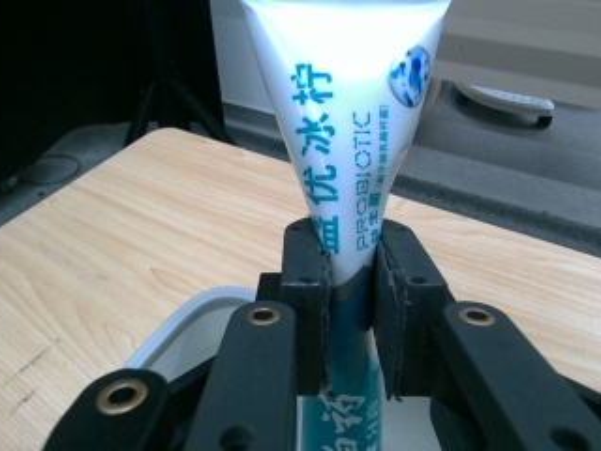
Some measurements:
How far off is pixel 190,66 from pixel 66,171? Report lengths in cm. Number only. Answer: 59.6
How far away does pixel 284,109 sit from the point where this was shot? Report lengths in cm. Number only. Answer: 8.0
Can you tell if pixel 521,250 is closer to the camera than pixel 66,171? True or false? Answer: True
